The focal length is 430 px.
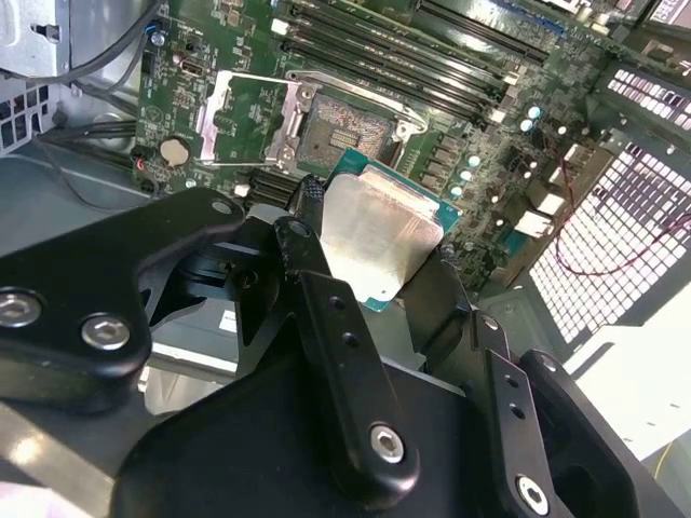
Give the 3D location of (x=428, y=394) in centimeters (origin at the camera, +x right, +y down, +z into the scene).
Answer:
(1.7, 2.7, 8.5)

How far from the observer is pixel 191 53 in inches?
10.79

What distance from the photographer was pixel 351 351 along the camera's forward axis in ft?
0.25

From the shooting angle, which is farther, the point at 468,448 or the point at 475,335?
the point at 475,335

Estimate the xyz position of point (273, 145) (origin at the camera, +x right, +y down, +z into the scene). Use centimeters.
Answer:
(-4.9, -8.0, 30.4)

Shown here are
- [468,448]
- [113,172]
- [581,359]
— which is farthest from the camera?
[113,172]

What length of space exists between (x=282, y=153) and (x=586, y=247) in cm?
21.4

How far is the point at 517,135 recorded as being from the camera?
0.988 feet

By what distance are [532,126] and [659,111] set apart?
80 mm

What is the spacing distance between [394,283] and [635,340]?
148 millimetres

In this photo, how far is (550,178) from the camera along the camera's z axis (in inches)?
11.92

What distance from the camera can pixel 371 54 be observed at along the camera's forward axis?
272 mm

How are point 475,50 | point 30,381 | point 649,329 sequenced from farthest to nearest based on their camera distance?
point 475,50 > point 649,329 > point 30,381

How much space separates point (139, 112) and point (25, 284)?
0.913 feet

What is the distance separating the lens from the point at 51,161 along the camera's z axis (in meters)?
0.30

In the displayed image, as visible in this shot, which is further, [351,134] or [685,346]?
[685,346]

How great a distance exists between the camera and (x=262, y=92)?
0.948 feet

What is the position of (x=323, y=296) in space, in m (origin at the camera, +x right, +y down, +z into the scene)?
(-0.004, 0.008, 0.085)

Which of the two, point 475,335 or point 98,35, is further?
point 98,35

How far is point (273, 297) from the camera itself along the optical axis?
0.10 metres

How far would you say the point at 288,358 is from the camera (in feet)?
0.25

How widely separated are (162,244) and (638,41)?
0.891ft

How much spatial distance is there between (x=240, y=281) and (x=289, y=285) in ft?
0.07
